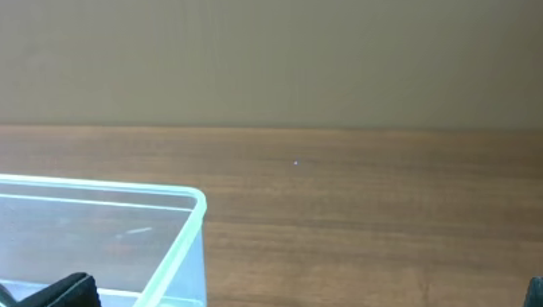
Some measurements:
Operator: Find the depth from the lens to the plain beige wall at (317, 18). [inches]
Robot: 22.3 inches.
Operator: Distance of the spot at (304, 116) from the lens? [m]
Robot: 0.637 meters.
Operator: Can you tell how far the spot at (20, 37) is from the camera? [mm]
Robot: 646 millimeters.
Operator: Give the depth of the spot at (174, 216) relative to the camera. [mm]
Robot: 325 millimeters.
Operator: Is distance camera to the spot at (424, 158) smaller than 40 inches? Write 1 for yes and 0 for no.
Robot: 1
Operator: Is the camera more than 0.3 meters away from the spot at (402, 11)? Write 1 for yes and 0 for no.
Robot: 1
